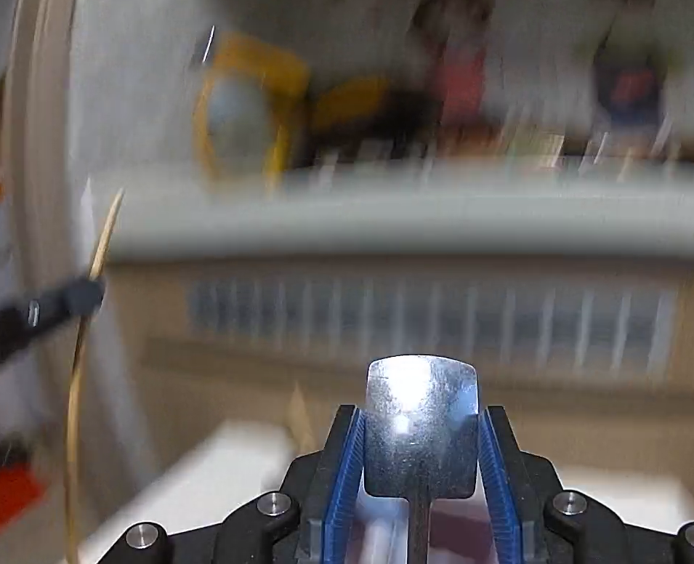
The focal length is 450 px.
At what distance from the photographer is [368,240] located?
18.23 inches

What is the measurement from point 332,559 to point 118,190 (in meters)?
0.771

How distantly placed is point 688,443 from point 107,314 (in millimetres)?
851

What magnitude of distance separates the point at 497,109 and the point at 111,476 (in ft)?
3.473

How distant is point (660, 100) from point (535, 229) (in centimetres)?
69.0

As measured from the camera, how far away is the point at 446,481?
110 millimetres

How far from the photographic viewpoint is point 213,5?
2.720 feet

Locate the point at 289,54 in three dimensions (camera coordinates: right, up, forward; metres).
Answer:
(-0.172, 0.601, 1.078)

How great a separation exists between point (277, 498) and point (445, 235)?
34.7 centimetres

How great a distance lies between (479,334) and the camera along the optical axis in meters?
0.429

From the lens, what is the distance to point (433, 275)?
440mm

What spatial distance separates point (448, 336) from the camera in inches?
17.52

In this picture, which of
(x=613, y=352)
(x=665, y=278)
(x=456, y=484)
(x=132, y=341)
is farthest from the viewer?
(x=132, y=341)

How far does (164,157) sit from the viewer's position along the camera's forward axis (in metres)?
0.787

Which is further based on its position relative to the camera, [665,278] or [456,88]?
[456,88]

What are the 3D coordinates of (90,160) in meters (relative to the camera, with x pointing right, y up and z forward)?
(-0.434, 0.201, 0.639)

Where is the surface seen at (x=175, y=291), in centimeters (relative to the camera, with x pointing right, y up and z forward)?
(-25.0, -1.2, 61.7)

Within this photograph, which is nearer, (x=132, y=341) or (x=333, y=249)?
(x=333, y=249)

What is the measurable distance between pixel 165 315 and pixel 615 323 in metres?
0.595

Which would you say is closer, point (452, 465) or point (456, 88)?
point (452, 465)

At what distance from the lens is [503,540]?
0.241 ft

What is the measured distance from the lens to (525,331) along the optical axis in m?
0.408

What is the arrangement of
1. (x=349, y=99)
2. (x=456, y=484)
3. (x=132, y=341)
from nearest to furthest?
(x=456, y=484)
(x=349, y=99)
(x=132, y=341)
